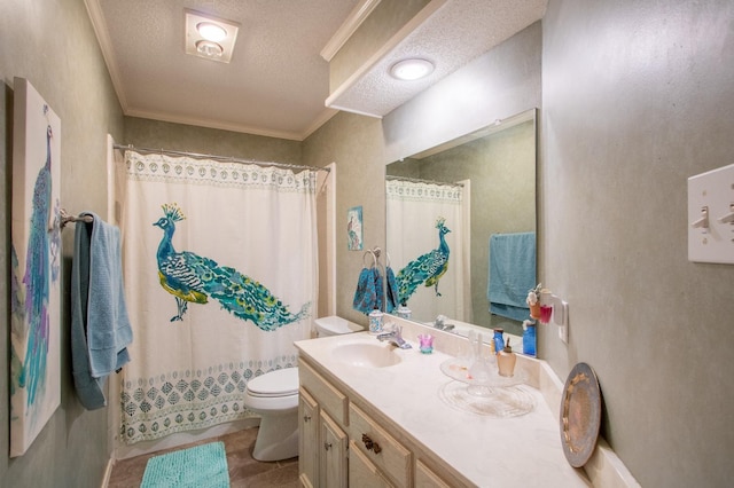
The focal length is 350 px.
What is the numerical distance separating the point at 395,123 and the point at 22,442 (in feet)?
6.71

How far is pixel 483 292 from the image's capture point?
61.6 inches

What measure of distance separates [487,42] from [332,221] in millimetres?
1824

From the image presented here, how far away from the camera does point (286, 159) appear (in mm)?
3562

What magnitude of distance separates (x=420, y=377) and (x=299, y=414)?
0.90 meters

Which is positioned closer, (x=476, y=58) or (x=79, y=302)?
(x=79, y=302)

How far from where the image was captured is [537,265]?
52.0 inches

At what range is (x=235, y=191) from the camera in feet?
8.54

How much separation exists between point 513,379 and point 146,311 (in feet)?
7.57

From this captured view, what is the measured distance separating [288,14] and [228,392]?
98.3 inches

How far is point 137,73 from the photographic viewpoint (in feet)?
7.60

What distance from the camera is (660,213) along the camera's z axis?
1.79ft

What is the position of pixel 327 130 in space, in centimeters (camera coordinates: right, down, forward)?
(-35, -100, 302)

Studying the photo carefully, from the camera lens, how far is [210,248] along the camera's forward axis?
99.7 inches

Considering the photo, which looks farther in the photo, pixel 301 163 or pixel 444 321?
pixel 301 163

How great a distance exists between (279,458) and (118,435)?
1.09 meters

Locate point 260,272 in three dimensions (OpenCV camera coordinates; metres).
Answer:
(-0.82, 0.22, 2.69)

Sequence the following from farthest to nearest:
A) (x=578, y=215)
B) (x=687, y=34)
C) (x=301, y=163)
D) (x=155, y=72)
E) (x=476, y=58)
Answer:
(x=301, y=163), (x=155, y=72), (x=476, y=58), (x=578, y=215), (x=687, y=34)

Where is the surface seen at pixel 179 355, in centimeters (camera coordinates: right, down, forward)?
(-132, 79, 243)

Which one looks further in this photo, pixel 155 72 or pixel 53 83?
pixel 155 72

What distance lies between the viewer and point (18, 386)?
0.84m

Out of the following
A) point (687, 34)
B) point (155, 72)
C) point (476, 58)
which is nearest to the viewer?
point (687, 34)

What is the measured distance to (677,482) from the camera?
19.0 inches
